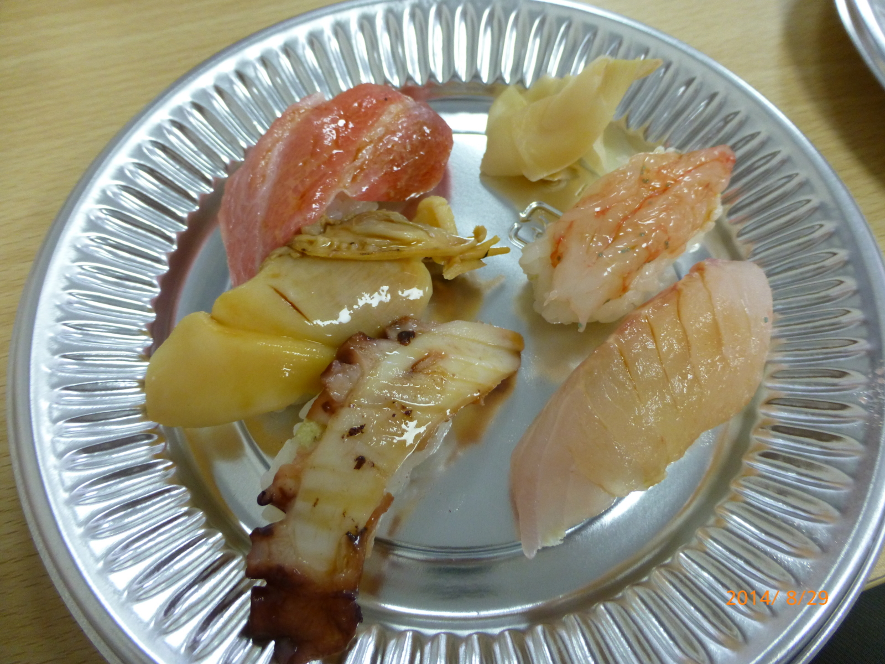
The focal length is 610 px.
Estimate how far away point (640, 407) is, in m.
0.135
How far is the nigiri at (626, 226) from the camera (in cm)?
17.5
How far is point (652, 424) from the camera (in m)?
0.135
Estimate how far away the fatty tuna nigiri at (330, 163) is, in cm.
18.5
